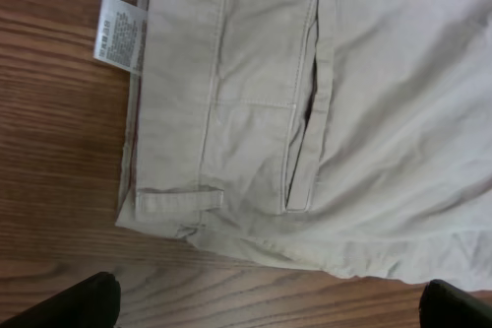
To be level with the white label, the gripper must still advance 13.1 cm.
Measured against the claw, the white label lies left.
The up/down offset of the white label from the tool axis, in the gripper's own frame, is 6.0 cm up.
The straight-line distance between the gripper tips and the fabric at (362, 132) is 15.4 cm.
